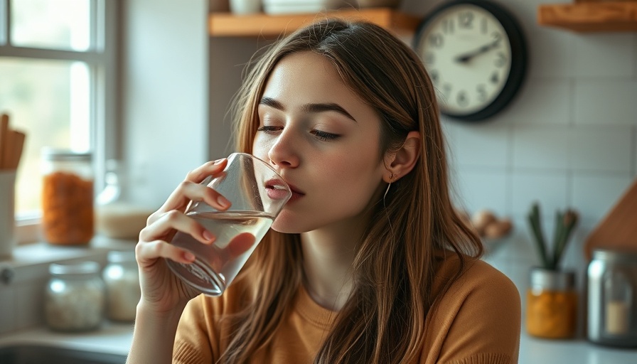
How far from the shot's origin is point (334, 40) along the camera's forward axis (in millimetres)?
1297

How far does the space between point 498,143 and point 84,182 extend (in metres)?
1.18

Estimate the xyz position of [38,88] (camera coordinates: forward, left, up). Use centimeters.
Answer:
(239, 80, 27)

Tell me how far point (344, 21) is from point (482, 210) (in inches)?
46.6

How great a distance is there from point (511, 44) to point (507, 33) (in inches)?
1.3

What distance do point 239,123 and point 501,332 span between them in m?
0.58

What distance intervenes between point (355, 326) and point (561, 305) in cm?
105

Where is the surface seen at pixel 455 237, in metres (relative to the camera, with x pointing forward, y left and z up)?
(1.38, -0.23, -0.09)

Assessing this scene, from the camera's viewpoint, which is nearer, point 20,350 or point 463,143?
point 20,350

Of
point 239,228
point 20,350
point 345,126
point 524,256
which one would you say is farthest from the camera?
point 524,256

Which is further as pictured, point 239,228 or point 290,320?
point 290,320

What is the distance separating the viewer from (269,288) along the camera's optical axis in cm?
144

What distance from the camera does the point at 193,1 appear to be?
8.13 feet

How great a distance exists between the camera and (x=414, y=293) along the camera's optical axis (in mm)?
1281

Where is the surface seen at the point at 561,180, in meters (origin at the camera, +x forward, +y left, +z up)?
(2.37, -0.69, 0.00)

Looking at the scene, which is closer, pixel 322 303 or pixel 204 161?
pixel 322 303

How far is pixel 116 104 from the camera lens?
2.61 metres

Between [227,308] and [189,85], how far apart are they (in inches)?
47.0

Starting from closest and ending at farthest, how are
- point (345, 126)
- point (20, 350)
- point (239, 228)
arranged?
point (239, 228) < point (345, 126) < point (20, 350)

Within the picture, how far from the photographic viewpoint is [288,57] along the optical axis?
4.26ft

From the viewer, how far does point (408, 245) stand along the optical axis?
1.33m

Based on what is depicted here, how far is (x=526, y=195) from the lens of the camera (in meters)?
2.42

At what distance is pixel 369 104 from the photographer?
126 centimetres
